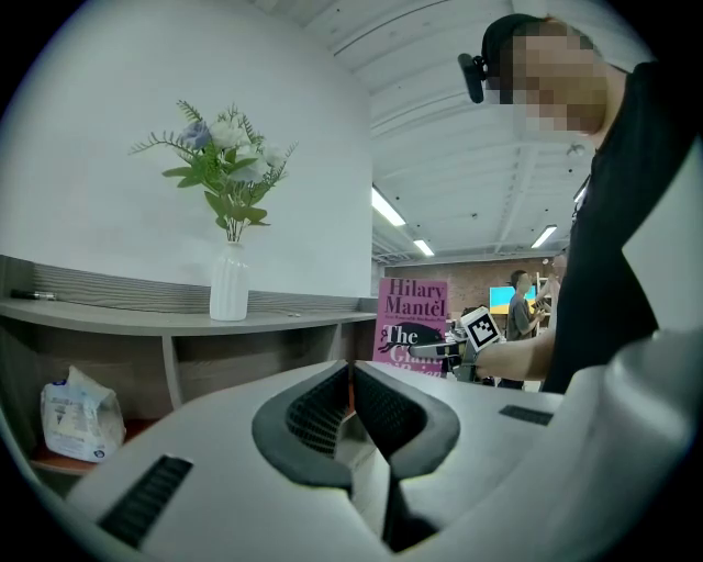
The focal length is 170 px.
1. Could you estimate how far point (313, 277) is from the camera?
18.6 in
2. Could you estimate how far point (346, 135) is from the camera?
24.5 in
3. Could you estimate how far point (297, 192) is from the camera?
16.9 in
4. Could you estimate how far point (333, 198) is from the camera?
21.6 in
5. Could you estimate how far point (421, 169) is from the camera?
67.5 in
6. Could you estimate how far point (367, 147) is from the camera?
30.2 in
